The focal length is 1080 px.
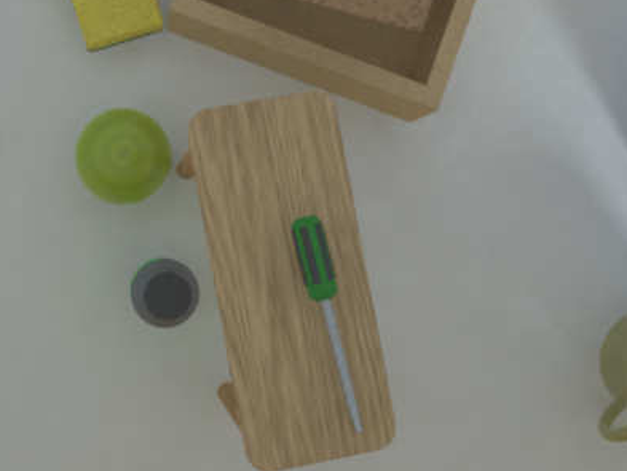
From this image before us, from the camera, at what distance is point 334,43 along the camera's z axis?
0.83m

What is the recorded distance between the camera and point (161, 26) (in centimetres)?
79.0

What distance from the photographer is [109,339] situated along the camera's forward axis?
2.623ft

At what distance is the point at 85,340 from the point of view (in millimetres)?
796

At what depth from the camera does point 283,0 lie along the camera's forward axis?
82.2 centimetres

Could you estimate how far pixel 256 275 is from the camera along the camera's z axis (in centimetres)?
62.5

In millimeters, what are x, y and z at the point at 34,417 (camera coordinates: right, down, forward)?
(-205, 134, 790)

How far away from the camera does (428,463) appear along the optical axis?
84.0 cm

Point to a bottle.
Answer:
(165, 292)

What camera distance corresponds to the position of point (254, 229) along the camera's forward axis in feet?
2.05
